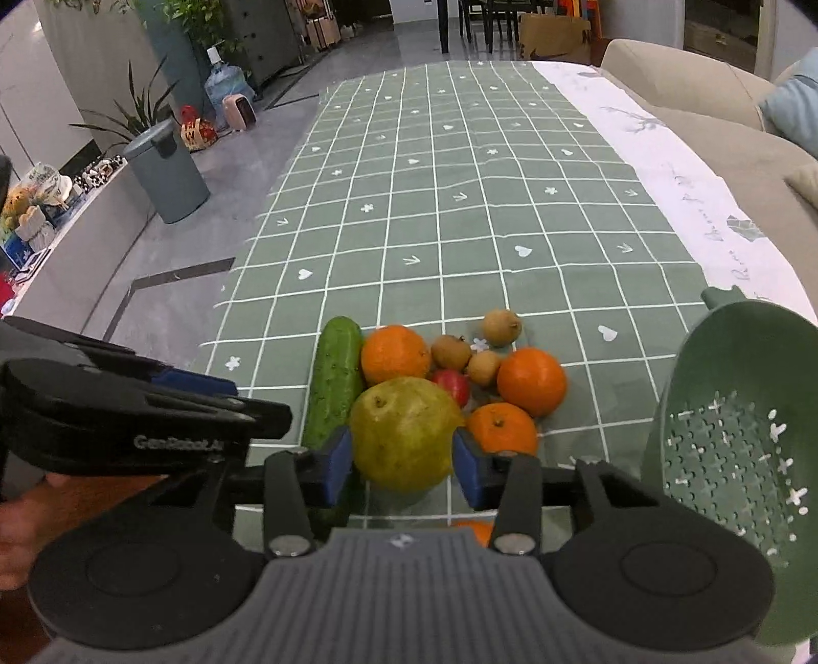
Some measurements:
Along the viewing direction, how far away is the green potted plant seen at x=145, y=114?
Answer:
129.1 cm
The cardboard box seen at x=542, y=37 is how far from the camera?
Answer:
165.3 cm
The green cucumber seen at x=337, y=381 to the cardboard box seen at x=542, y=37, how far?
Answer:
252.7 cm
